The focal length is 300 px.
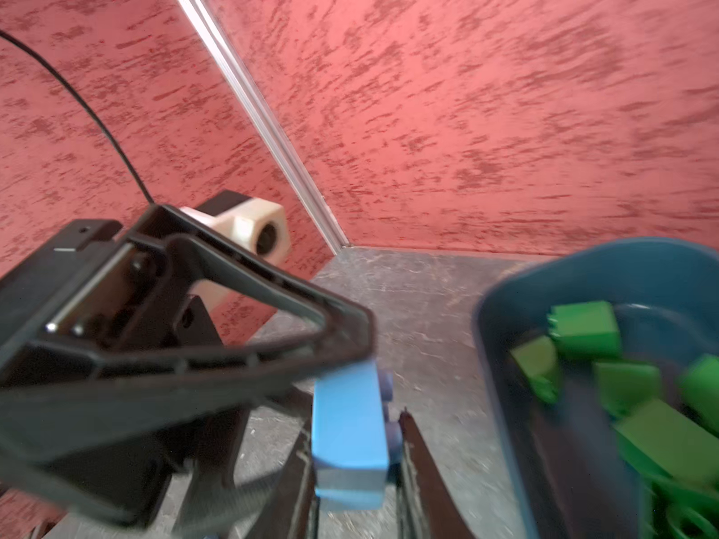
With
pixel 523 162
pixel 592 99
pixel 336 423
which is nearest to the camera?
pixel 336 423

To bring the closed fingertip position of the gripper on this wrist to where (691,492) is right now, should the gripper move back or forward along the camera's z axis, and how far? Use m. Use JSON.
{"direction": "forward", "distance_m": 0.055}

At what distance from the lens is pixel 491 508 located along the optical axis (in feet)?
0.73

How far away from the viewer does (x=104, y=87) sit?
0.51 meters

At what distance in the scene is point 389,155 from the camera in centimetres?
48.4

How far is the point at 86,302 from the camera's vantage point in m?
0.07

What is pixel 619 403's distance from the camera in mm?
213

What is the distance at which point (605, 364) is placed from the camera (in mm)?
220

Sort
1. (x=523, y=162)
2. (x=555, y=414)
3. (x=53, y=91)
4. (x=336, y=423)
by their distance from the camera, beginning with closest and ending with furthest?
(x=336, y=423) → (x=555, y=414) → (x=523, y=162) → (x=53, y=91)

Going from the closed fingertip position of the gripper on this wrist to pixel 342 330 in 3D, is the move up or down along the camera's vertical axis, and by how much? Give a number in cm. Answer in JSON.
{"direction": "up", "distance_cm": 3.2}

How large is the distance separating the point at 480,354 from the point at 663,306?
15.6cm

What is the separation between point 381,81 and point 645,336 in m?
0.38

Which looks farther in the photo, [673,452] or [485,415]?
[485,415]

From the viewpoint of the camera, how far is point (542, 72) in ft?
0.91

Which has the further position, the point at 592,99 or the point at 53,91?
the point at 53,91

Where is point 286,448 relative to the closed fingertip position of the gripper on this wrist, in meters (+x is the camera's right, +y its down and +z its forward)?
(-0.082, 0.149, 0.264)

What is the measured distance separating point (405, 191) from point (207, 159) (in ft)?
1.34

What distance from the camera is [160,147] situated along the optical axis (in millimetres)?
559

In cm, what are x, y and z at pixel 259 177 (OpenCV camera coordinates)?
(-22.6, -19.5, 67.1)

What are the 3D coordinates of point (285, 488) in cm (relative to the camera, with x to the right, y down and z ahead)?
(-1.6, 4.5, 6.7)

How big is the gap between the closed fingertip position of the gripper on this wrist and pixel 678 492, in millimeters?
176

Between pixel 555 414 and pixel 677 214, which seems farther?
pixel 677 214

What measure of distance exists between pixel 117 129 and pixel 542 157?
666 mm

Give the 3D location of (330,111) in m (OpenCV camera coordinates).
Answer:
(-0.050, -0.254, 0.511)

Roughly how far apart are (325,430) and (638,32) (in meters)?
0.33

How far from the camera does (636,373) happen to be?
209 mm

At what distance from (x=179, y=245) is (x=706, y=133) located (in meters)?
0.36
